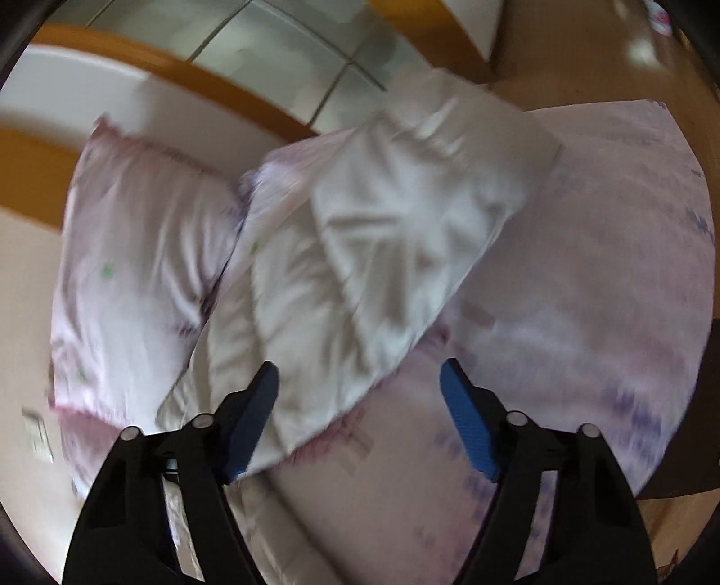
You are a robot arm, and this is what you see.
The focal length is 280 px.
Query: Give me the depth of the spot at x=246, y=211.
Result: about 367 mm
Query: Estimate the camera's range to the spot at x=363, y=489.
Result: about 136 mm
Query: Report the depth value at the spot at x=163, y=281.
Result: about 300 mm
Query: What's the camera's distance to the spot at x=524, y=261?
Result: about 114 mm
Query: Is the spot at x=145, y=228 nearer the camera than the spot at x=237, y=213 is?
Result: yes
